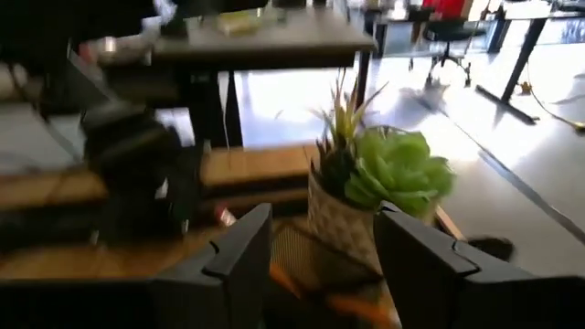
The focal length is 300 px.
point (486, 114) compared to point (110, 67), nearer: point (110, 67)
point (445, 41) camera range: 283 cm
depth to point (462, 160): 194 cm
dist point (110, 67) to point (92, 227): 43 cm
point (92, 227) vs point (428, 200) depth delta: 15 cm
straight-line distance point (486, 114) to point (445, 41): 86 cm
